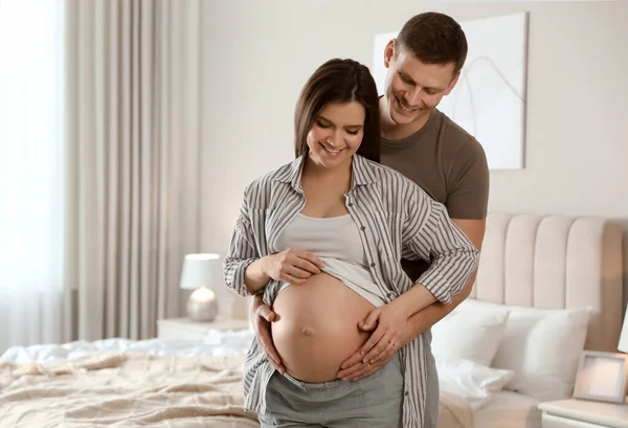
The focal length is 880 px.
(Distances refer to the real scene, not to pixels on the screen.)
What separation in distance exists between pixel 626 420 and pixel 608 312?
0.65 meters

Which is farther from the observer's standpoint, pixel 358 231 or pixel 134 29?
pixel 134 29

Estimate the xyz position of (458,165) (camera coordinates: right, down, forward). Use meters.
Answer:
(0.33, -0.11, 2.02)

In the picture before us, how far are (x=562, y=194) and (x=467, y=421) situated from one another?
3.95ft

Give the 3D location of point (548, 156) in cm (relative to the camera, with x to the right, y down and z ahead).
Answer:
(102, -25, 380)

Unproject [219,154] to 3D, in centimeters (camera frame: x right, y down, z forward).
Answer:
(-62, -39, 572)

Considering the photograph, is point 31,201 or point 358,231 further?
point 31,201

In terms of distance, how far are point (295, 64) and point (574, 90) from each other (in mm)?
1883

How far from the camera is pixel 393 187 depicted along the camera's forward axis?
187 centimetres

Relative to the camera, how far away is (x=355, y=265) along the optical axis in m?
1.83

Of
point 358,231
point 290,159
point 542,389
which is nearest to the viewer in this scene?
point 358,231

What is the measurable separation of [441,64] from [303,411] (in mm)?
794

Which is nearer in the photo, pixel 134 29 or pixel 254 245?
pixel 254 245

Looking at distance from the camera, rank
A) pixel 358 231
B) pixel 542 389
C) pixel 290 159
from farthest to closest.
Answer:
pixel 290 159 → pixel 542 389 → pixel 358 231

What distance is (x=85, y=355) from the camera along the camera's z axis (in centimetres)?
377

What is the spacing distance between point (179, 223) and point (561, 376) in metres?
3.12

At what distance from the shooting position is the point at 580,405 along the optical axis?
3.10 meters

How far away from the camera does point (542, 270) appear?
3.62 m

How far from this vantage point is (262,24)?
538 centimetres

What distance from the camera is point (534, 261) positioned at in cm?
366

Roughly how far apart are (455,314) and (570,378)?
1.75 feet

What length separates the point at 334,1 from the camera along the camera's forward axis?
4.85 meters

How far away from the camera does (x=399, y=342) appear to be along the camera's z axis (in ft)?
5.89
